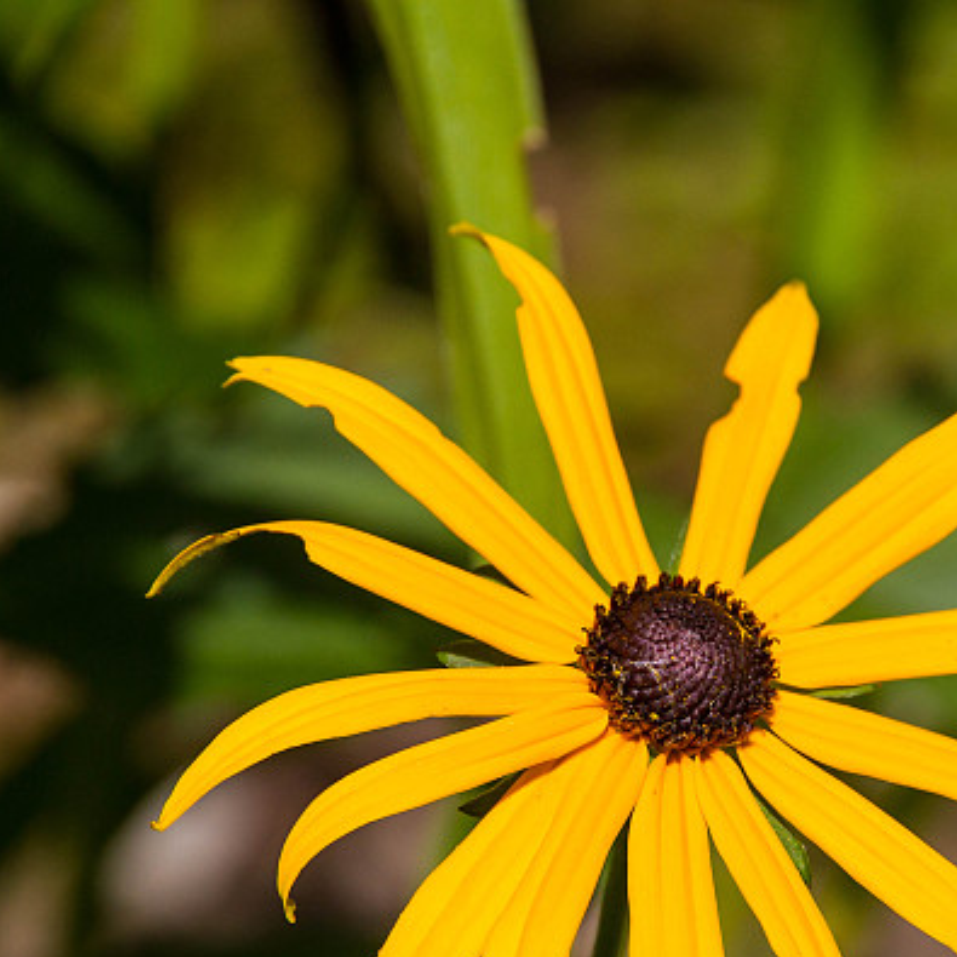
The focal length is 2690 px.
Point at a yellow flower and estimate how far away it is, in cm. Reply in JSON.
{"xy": [672, 723], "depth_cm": 19.4}
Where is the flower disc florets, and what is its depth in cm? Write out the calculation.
Pixel: (679, 665)
Edge pixels: (594, 619), (771, 711)
Size in the image = sqrt((771 - 594)^2 + (711 - 619)^2) = 199 px
Actual size ≈ 1.4 cm
Distance = focal length * actual size / size in the image = 2690 * 1.4 / 199 = 18.9 cm
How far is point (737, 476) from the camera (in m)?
0.203
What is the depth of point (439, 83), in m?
0.216
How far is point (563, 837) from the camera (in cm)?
18.6
